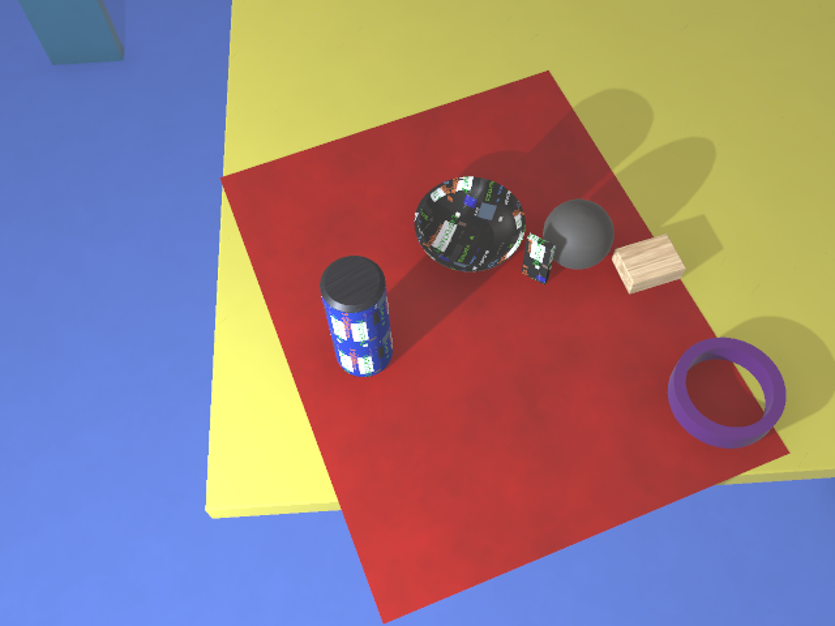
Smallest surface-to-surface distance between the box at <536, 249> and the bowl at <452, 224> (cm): 1.1
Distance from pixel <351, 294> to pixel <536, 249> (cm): 20.1
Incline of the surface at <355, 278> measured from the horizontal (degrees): 0
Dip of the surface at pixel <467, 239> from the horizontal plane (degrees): 0
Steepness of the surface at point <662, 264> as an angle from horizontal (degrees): 0
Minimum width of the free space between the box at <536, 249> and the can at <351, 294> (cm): 14.6
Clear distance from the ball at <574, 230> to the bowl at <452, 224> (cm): 1.7
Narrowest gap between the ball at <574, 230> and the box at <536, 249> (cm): 0.7
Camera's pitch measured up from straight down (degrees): 28
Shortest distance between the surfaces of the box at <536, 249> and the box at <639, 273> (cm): 6.7
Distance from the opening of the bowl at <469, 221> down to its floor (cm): 2.5
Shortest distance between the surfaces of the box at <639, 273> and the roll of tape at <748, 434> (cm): 7.6
